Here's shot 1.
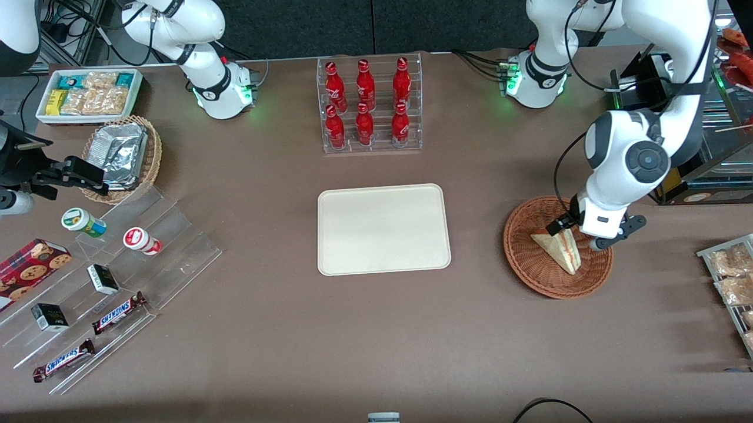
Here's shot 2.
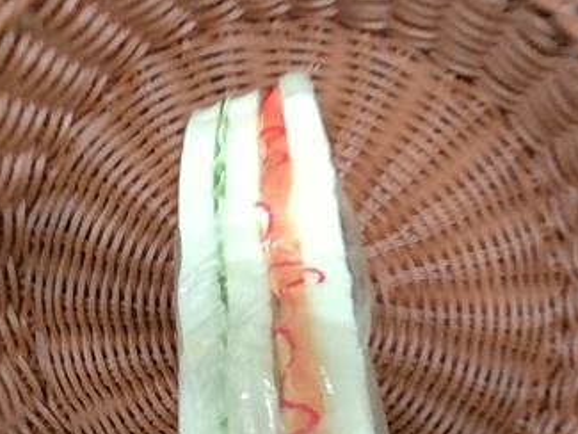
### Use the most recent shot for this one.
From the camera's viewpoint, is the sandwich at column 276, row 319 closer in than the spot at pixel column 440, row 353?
Yep.

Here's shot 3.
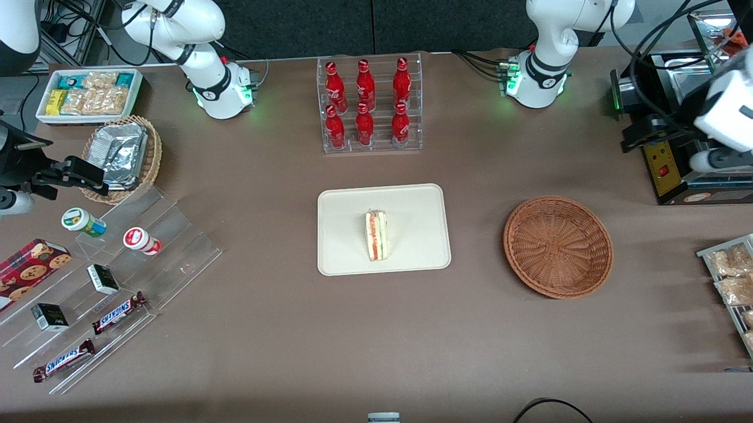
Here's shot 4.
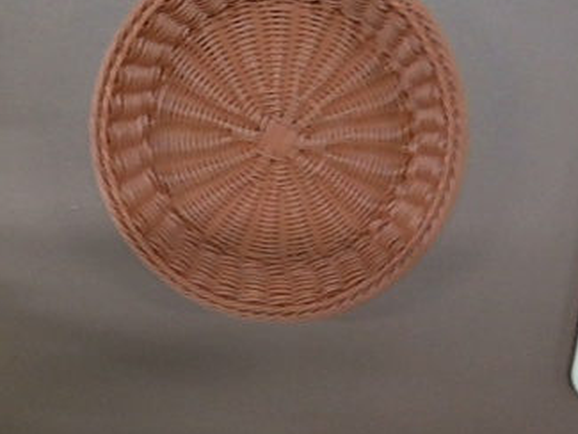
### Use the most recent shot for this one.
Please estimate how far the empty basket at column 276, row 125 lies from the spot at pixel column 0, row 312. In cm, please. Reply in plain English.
Looks like 31 cm.

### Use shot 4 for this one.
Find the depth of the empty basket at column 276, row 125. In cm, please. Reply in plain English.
I'd say 60 cm.

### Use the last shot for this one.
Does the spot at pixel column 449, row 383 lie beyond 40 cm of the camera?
Yep.

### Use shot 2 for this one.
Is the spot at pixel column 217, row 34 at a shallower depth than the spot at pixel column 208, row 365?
Nope.

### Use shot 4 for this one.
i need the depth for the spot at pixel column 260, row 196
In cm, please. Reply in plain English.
61 cm.

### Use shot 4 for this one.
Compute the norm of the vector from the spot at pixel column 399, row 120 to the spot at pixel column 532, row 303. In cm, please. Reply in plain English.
Roughly 21 cm in a straight line.

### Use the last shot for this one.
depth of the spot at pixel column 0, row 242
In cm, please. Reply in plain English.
Looks like 63 cm.

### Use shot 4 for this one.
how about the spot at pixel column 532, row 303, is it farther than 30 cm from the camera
Yep.

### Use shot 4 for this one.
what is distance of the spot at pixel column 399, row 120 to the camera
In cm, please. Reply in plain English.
About 59 cm from the camera.

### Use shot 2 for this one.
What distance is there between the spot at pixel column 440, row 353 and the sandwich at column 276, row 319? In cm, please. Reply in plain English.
11 cm or so.

